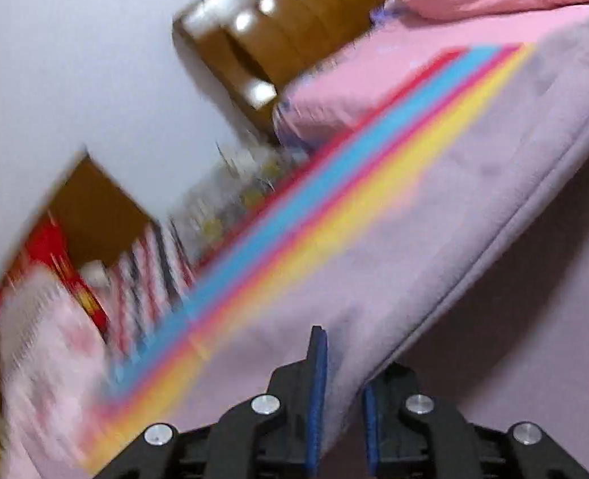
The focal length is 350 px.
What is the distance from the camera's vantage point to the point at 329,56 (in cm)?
140.7

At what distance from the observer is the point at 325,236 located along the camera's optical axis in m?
0.363

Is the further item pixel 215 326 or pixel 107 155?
pixel 107 155

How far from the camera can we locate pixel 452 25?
35.87 inches

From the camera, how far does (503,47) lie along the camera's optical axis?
420mm

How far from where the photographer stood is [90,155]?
1.281 meters

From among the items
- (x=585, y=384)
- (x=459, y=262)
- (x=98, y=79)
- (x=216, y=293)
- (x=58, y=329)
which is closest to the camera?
(x=459, y=262)

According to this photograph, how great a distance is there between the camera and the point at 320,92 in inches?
43.15

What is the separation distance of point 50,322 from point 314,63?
4.687 feet

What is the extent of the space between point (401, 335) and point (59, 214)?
156.3cm

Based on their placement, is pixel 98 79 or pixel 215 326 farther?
pixel 98 79

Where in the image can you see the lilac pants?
(460,196)

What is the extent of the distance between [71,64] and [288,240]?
139.7 cm

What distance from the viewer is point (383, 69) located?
3.060 feet

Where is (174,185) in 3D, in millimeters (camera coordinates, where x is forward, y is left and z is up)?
(1488, 535, 241)

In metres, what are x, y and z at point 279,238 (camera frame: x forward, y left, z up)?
(0.418, 0.018, 0.001)

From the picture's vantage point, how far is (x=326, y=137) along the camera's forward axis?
105.2 centimetres

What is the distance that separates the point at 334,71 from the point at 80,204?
115.3 cm
